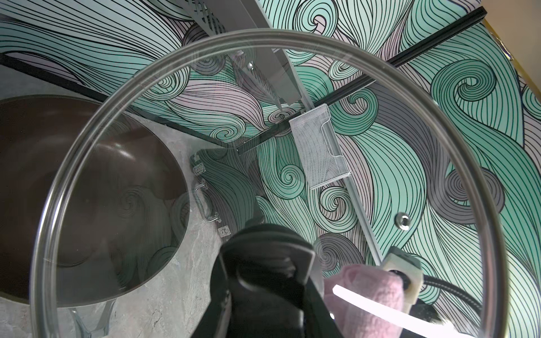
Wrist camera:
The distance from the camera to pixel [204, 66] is 0.498 m.
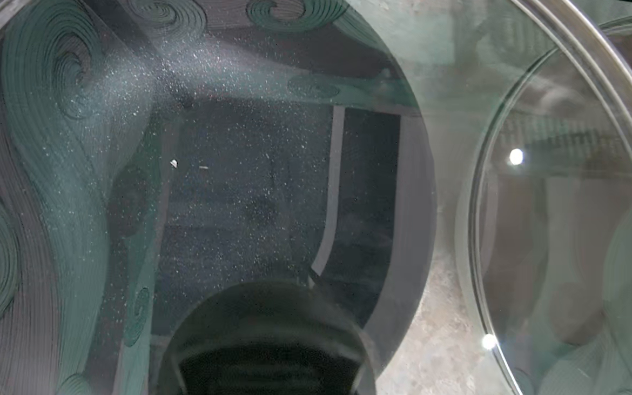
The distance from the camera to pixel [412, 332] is 0.332 m.
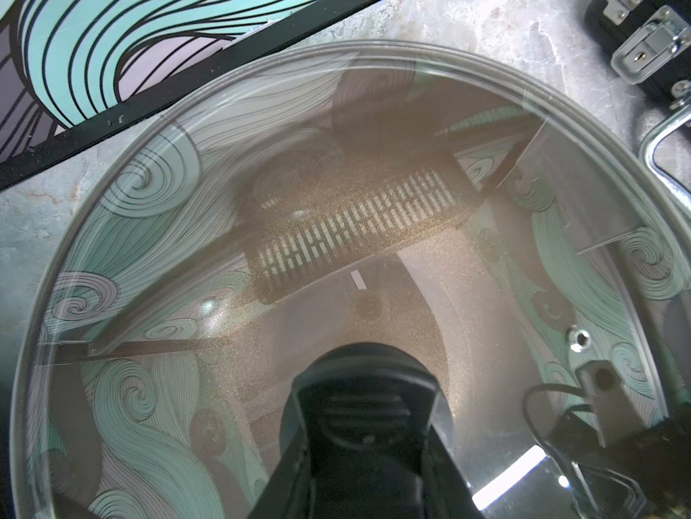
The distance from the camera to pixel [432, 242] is 0.228 m.
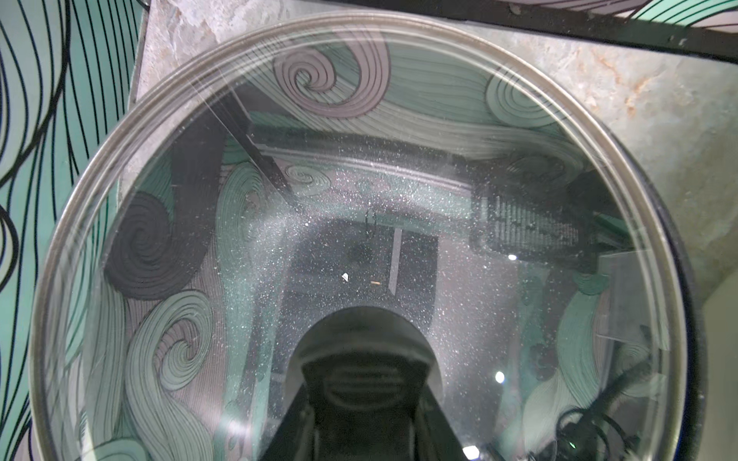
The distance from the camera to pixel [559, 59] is 0.215 m.
